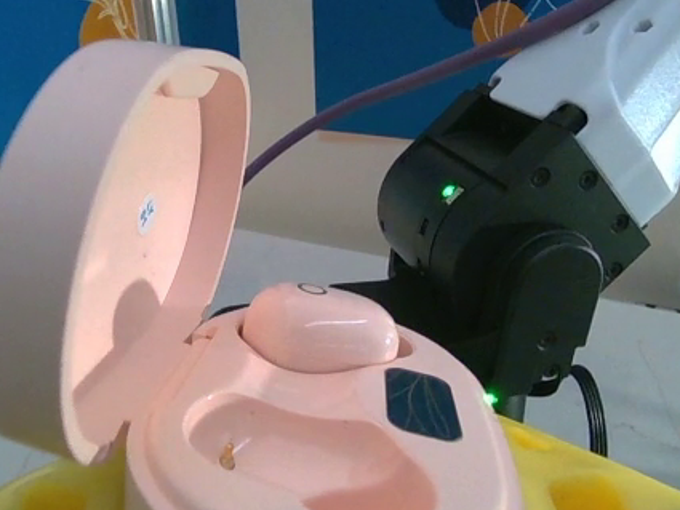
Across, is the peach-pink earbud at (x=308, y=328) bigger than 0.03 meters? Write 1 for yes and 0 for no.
0
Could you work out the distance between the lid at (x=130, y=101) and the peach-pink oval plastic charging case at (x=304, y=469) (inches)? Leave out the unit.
1.7
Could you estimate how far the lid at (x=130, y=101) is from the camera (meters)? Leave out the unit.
0.058
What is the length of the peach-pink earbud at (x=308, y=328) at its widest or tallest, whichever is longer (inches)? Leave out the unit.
0.9
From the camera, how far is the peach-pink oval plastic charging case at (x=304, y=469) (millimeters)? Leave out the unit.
68
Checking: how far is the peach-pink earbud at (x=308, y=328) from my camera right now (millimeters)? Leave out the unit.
85
